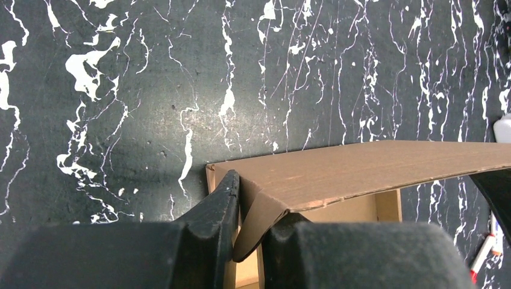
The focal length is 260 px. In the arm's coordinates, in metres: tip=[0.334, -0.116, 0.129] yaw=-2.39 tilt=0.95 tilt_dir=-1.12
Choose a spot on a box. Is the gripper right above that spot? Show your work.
Box: pixel (343, 180)
Going straight down, the gripper lands at: (246, 177)
Gap right in the image ≈ 0.029 m
Gap up in the image ≈ 0.002 m
Image right, in the arm's axes = (cos(yaw), sin(yaw)) = (cos(-2.39), sin(-2.39)) = (-0.731, -0.683)
Image up, in the arm's axes = (-sin(yaw), cos(yaw)) = (0.683, -0.731)
Move = gap right × image right + gap up × image up = 0.029 × (-0.731, -0.683) + 0.002 × (0.683, -0.731) = (-0.020, -0.021) m
Target = tip + move = (0.334, -0.116) + (-0.020, -0.021) = (0.314, -0.137) m
Length of the move = √((-0.020)² + (-0.021)²) = 0.029 m
Lined up (within 0.02 m)? 0.029 ≥ 0.02, so no
